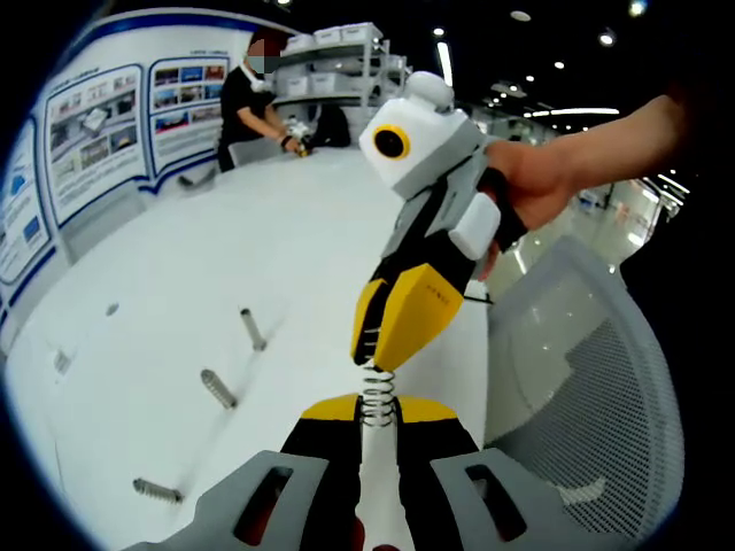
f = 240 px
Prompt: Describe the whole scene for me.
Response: A fisheye view shows a long white table with several metal springs lying on it, and a hand-held white, grey and yellow gripper reaching toward a spring at the camera's own gripper. A grey mesh container-like object is on the right. In the background, a person in a black shirt works at the table near shelves of white bins and wall posters.

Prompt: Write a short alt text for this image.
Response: Two yellow-tipped grippers meet at a metal spring above a white table.

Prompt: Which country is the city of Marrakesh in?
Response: Marrakesh is in Morocco.

Prompt: Can you tell if the surface at x=257, y=276 is more than 780mm away from the camera? Answer yes or no.
Response: No

Prompt: How much farther from the camera is the surface at x=258, y=124 than the small spring near x=378, y=396, in millimeters?
Response: 943mm

Prompt: From the surface at x=257, y=276, how far is the small spring near x=378, y=396, in millimeters?
Response: 310mm

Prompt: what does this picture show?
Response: It shows a hand-held gripper and the camera's own gripper both at a small coil spring over a white tabletop, with another person working in the background.

